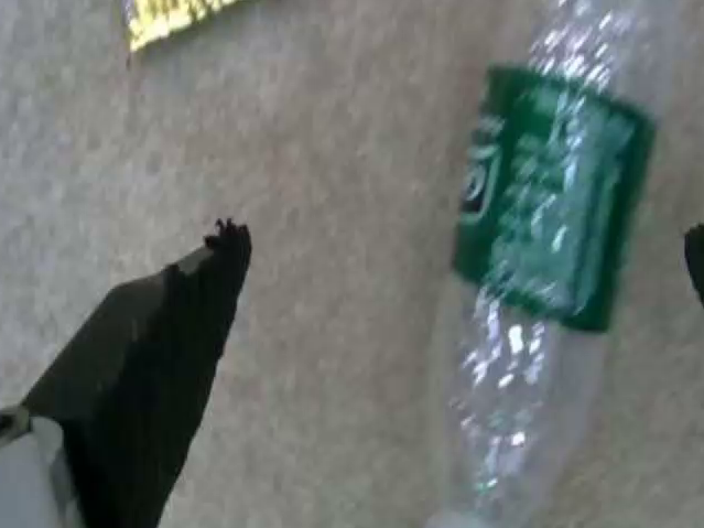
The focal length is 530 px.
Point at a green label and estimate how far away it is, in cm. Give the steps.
Pixel: (559, 152)
Opposite edges: (465, 179), (632, 219)
Size in pixels = √((632 - 465)² + (219 - 179)²) = 172 px
Real size ≈ 5.4 cm
Depth = focal length × real size / size in pixels = 530 × 5.4 / 172 = 16.6 cm
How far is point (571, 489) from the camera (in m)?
0.217
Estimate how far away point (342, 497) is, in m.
0.232
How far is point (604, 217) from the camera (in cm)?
16.4
